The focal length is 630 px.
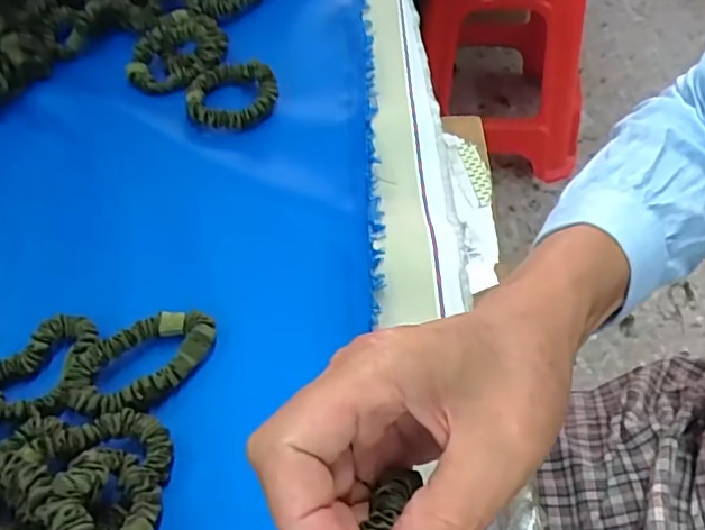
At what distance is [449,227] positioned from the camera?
1.262 feet

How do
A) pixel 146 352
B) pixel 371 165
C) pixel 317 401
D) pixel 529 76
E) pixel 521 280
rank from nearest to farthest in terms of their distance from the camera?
pixel 317 401 → pixel 521 280 → pixel 146 352 → pixel 371 165 → pixel 529 76

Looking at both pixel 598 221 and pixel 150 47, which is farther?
pixel 150 47

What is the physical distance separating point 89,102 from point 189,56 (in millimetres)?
83

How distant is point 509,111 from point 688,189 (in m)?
1.249

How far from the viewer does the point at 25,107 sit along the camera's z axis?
18.84 inches

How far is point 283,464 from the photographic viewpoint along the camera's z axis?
176mm

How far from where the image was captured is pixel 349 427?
0.610 ft

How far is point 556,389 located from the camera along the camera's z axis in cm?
21.2

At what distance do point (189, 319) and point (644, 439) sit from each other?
11.88 inches

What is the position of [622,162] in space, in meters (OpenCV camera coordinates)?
(0.140, -0.053, 0.326)

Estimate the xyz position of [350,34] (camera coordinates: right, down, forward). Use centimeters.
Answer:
(-0.1, -19.3, 52.4)

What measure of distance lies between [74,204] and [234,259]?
5.16 inches

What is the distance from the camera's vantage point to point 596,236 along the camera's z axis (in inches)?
11.09

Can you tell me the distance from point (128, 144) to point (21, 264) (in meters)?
0.131

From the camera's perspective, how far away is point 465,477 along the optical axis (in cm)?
19.2

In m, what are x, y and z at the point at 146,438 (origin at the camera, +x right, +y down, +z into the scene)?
(-0.102, 0.086, 0.310)

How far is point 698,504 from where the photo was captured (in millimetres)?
359

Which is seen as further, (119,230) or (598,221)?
(119,230)

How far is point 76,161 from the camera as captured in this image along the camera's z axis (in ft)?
1.512

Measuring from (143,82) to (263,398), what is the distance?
0.876 ft

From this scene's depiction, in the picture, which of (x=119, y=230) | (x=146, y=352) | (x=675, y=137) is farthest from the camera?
(x=119, y=230)

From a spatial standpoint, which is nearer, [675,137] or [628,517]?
[675,137]
